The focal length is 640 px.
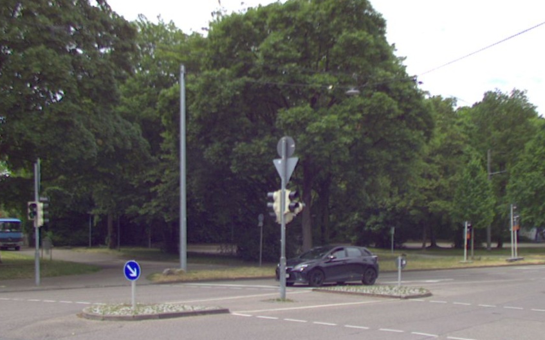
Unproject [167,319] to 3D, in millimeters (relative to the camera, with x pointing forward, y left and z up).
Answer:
(12585, 2115, -2915)

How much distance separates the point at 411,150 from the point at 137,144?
12.7 m

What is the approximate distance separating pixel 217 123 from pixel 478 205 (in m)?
20.1

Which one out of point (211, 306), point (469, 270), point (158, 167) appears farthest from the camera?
point (158, 167)

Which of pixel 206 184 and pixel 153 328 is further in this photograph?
pixel 206 184

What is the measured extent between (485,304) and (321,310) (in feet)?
18.3

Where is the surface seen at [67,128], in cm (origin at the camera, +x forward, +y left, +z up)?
(2727, 877, 170)

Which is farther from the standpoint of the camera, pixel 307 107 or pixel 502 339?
pixel 307 107

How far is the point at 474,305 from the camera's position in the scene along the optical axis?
57.4 ft

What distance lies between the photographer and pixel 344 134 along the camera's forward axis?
28.0 m

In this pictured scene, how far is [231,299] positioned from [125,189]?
29660 mm

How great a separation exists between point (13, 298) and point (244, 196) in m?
25.2

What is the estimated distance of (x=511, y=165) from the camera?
62182mm

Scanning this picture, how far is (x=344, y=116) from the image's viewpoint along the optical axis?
28.3m

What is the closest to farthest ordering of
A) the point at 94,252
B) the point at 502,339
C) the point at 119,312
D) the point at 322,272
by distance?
the point at 502,339
the point at 119,312
the point at 322,272
the point at 94,252

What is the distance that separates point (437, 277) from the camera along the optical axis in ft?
95.9

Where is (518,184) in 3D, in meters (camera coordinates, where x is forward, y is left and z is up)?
(53.93, -20.14, -1.23)

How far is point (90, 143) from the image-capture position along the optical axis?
25819 millimetres

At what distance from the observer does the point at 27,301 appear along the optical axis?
17.3m

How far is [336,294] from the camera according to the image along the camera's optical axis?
19713mm

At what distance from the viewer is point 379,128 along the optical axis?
103ft

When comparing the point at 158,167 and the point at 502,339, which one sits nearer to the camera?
the point at 502,339

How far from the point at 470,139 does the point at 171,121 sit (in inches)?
1403
